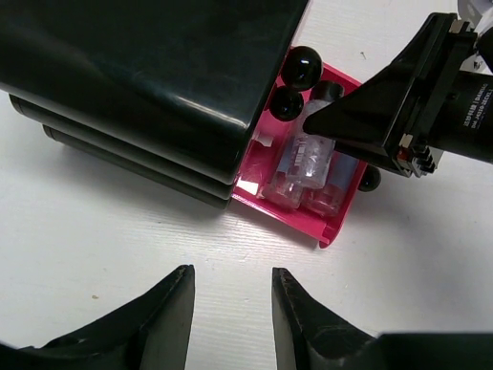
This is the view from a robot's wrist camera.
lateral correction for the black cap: Right
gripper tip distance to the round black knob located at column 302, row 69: 0.186 meters
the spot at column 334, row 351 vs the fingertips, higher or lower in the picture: Lower
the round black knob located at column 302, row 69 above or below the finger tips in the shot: Above
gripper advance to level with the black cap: 0.220 meters
